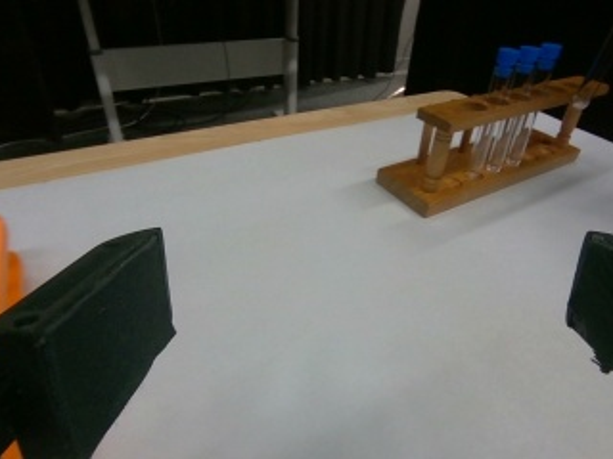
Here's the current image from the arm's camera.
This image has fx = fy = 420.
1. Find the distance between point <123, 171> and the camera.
389 mm
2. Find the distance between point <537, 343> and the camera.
246 mm
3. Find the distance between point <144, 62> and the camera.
1598 mm
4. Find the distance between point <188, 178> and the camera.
382 mm
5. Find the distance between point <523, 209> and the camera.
366 mm
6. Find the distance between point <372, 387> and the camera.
220 mm
